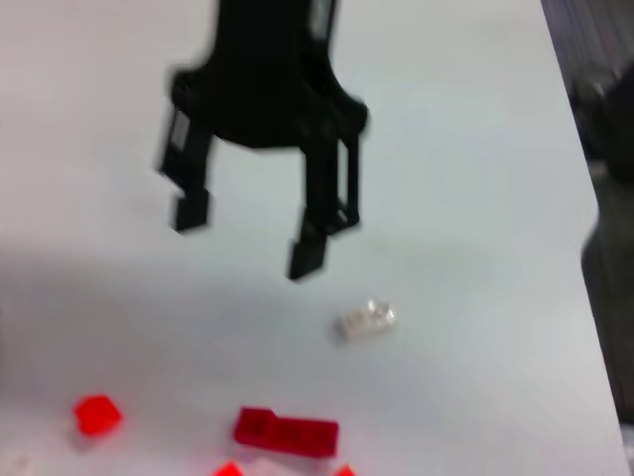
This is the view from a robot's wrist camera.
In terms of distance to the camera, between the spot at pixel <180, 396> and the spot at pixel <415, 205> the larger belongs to the spot at pixel <415, 205>.
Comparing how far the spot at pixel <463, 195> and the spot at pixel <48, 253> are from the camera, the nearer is the spot at pixel <48, 253>.
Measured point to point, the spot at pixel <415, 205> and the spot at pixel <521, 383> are 13.4 cm apart.
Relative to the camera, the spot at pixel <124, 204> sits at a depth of 37.8 cm.
